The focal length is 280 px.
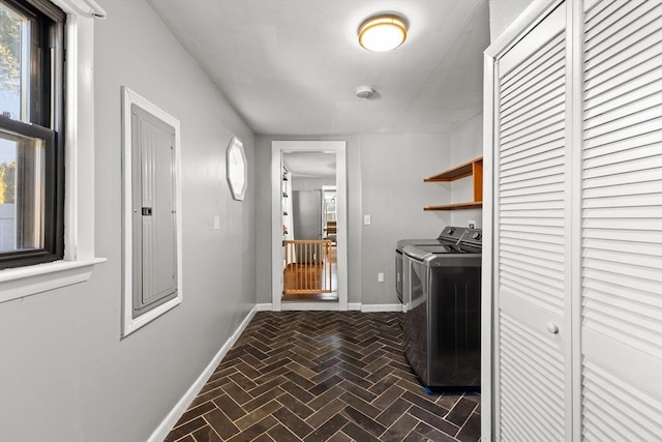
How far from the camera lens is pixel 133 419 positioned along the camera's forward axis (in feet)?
4.25

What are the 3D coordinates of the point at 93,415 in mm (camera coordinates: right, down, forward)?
(-916, 751, 1067)

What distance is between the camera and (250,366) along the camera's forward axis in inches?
90.5

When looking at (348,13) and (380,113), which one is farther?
(380,113)

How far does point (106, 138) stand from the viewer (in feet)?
3.72

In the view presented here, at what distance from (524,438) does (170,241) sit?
6.33 feet

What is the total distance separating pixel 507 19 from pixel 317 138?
262 cm

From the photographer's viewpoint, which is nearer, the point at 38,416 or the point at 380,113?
the point at 38,416

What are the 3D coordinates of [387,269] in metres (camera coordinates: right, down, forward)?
(0.74, 0.64, 3.64)

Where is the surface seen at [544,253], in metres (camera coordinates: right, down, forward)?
(0.80, 0.12, 1.03)

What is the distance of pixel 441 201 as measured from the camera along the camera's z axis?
364 centimetres

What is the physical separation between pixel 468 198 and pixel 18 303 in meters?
3.48

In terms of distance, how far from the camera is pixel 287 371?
2230 millimetres

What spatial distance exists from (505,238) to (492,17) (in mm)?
1067

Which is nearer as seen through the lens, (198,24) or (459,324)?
(198,24)

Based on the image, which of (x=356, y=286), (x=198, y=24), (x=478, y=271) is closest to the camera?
(x=198, y=24)

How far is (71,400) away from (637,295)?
70.6 inches

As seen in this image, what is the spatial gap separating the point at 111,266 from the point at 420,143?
11.3 ft

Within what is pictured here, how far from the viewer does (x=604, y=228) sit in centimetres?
81

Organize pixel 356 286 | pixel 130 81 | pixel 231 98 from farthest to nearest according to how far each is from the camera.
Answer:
pixel 356 286
pixel 231 98
pixel 130 81

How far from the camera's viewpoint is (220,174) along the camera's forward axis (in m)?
2.40

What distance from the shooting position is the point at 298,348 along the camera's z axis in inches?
103

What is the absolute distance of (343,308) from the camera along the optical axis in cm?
364
